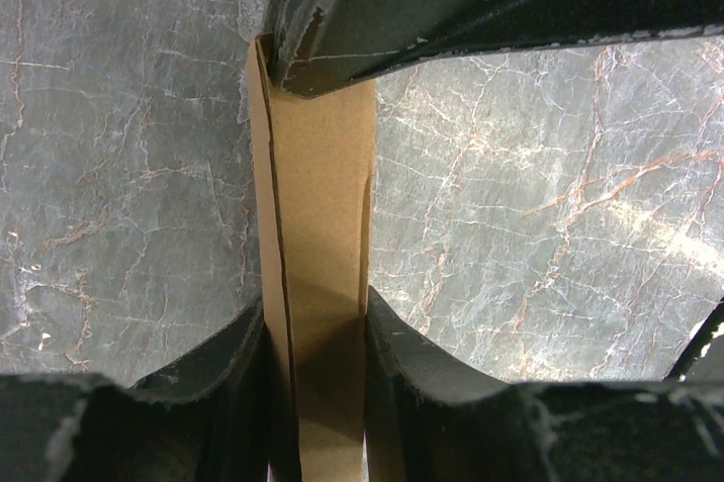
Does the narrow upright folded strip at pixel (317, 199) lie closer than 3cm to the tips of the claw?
no
